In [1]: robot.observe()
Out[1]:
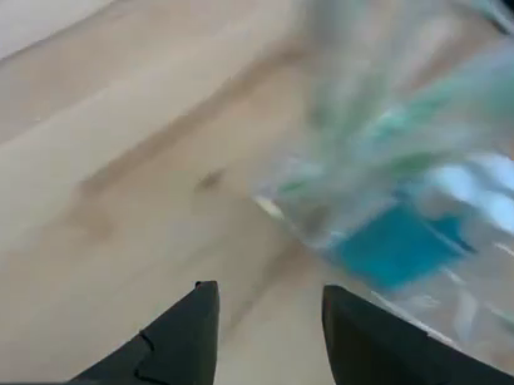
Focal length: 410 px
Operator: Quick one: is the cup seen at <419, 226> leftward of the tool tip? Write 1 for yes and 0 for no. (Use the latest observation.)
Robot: 0
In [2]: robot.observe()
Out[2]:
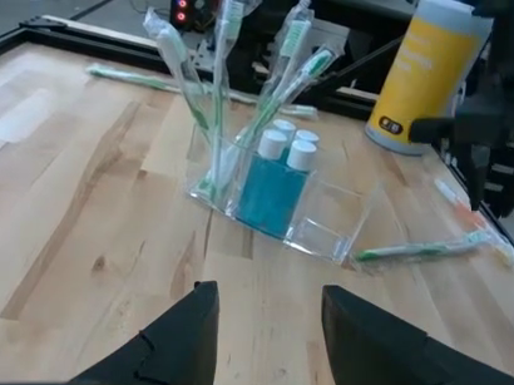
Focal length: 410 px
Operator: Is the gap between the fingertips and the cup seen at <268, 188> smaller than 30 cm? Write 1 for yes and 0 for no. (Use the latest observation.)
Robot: 1
